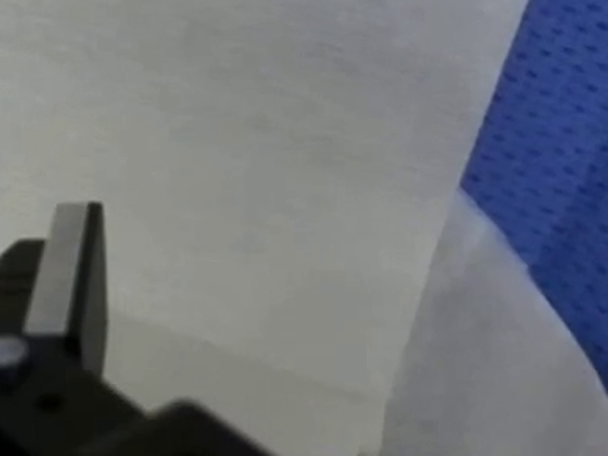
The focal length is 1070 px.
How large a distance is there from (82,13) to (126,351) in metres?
0.063

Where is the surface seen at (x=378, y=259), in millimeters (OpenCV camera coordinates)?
(12, 5, 189)

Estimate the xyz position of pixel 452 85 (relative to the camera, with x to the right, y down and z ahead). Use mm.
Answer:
(24, -24, 180)

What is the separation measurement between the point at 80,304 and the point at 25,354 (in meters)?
0.016

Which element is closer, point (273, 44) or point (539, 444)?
point (273, 44)

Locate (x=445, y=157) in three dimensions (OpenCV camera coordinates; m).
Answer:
(0.023, -0.012, 0.183)

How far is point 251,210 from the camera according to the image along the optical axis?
0.620 feet

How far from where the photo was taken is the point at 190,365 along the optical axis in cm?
19.9

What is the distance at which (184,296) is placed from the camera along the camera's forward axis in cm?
19.5

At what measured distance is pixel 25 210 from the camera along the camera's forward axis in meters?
0.191

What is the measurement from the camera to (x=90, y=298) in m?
0.134

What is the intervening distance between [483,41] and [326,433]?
0.074 metres

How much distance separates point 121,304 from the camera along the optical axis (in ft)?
0.645

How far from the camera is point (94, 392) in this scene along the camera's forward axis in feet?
0.354

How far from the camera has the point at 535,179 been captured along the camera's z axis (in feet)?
0.639

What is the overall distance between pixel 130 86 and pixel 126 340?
0.157 ft

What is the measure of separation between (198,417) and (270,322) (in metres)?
0.095

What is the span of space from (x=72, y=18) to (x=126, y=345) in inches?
2.42

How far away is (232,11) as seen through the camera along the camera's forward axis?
0.580 feet
